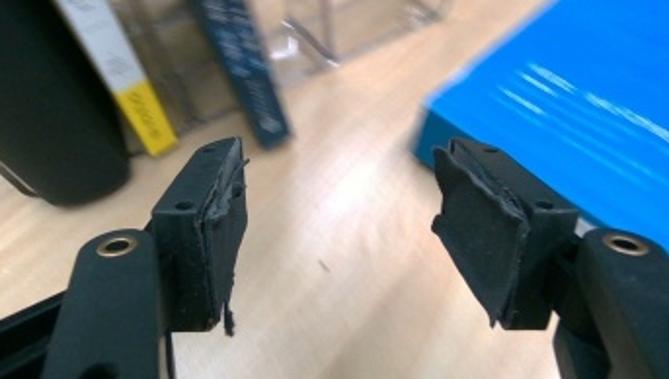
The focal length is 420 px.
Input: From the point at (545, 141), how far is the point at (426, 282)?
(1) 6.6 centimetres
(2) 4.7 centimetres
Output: 1
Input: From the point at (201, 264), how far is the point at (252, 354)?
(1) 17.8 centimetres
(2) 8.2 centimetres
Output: 2
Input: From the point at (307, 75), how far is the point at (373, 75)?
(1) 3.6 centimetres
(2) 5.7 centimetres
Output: 1
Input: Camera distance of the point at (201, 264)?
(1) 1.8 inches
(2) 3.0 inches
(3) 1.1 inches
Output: 2
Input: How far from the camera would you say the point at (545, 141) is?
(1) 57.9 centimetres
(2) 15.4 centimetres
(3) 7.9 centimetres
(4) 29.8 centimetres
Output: 2
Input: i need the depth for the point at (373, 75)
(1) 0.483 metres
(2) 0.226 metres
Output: 2
